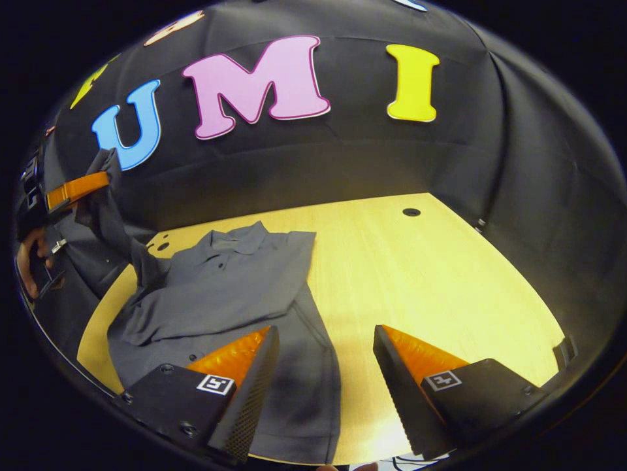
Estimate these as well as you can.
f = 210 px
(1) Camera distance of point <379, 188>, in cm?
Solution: Depth: 64.3 centimeters.
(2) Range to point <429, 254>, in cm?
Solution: Maybe 39.2 centimeters.
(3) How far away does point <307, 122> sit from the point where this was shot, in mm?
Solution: Roughly 464 millimeters.
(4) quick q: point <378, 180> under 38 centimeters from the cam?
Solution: No.
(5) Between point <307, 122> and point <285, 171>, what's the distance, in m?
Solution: It comes to 0.172 meters.
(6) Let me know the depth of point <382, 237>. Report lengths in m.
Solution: I'd say 0.474 meters.
